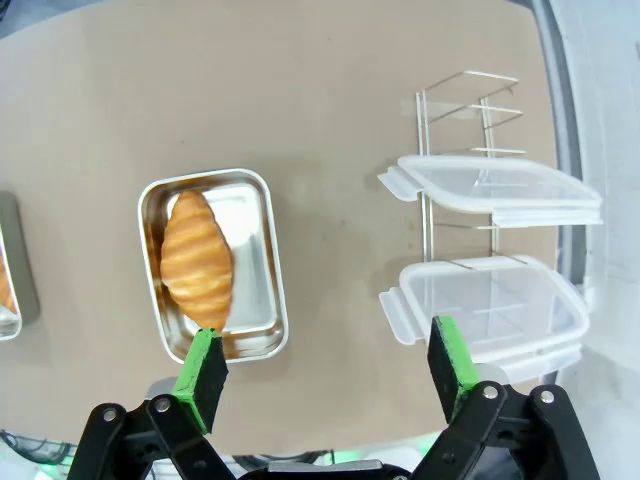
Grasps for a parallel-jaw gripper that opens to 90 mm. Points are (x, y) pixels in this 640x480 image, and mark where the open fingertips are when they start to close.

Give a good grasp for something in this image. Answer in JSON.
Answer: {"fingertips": [[527, 244], [564, 171]]}

